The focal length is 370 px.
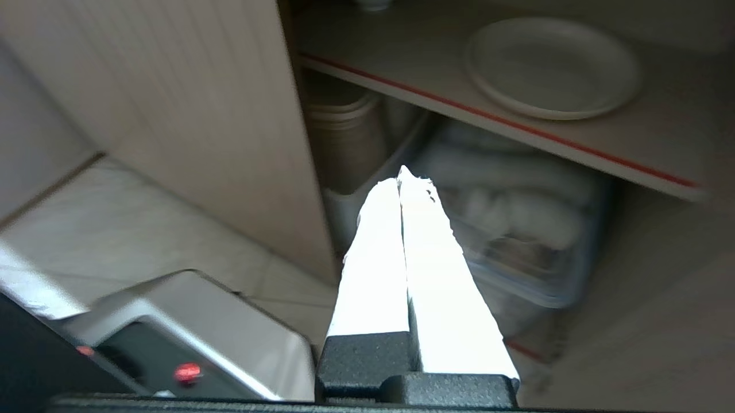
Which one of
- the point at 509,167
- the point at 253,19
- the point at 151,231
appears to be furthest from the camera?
the point at 151,231

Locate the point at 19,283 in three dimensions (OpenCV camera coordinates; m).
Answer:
(-0.817, 0.176, 0.859)

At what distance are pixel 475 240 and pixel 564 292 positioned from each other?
13.9 centimetres

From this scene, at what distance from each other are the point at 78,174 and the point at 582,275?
127.9cm

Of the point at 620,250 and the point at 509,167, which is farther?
the point at 509,167

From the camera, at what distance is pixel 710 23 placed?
46.7 centimetres

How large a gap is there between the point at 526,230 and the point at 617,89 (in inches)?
9.65

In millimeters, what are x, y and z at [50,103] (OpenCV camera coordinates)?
(-822, -272, 947)

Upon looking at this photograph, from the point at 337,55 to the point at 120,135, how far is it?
59.1 cm

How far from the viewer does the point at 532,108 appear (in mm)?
415

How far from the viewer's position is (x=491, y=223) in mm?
595

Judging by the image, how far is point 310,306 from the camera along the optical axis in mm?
811

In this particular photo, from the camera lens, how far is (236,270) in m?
0.867

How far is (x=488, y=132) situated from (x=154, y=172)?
766mm

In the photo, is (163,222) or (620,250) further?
(163,222)

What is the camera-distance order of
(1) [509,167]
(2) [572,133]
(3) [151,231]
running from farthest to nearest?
(3) [151,231] > (1) [509,167] > (2) [572,133]

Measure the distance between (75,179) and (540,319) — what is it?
124.0 centimetres

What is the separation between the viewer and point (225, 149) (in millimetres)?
567

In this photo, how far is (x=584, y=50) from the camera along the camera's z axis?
19.22 inches

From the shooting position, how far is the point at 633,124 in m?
0.414

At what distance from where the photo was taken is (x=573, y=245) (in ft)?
1.860

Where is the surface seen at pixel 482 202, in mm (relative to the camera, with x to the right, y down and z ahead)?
(185, -10, 601)

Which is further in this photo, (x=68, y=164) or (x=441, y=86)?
(x=68, y=164)
